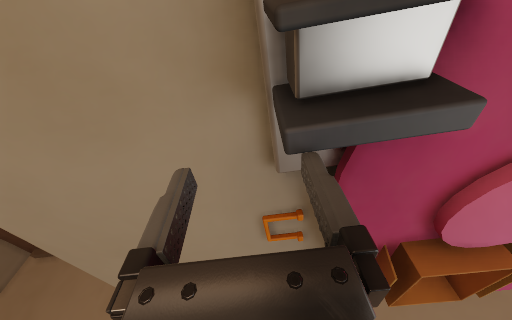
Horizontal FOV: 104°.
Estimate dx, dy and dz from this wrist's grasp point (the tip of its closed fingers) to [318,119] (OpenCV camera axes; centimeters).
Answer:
(4.2, -3.0, -1.4)

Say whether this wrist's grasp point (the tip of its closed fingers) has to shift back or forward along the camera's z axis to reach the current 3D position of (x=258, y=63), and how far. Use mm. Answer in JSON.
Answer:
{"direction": "forward", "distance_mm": 39}

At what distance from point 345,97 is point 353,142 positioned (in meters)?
0.031

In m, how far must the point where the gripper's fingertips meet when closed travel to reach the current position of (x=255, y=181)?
0.137

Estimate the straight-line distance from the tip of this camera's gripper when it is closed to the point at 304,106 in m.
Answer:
0.055

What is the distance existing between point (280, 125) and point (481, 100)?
0.106 meters

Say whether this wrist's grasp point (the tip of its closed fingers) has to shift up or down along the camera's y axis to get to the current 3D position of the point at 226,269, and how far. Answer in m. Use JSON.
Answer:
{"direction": "down", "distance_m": 0.028}

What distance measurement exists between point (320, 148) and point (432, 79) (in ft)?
0.285

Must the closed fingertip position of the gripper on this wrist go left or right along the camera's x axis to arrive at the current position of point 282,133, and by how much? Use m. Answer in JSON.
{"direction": "right", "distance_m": 0.021}

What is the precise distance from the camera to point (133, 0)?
139 millimetres

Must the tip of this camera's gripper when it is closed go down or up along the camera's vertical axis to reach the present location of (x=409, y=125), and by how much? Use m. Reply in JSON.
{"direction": "up", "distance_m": 0.026}

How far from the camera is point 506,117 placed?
0.166 metres

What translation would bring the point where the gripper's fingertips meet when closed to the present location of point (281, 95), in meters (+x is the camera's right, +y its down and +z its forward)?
(0.024, -0.053, 0.016)

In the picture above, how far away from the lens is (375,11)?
0.079m

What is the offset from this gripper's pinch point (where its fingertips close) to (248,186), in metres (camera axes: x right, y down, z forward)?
(-0.004, 0.029, 0.141)

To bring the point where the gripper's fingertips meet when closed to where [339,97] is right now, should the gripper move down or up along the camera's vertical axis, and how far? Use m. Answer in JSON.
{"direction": "up", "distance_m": 0.047}

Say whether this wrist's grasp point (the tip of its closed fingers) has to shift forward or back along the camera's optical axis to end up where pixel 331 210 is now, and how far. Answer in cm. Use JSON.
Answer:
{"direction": "back", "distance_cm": 4.1}

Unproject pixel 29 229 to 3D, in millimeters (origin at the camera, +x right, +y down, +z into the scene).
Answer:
(-356, 109, 318)

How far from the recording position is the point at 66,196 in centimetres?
27.0

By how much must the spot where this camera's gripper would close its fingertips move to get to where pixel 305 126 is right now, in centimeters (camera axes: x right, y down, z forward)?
(3.4, -2.5, -1.6)
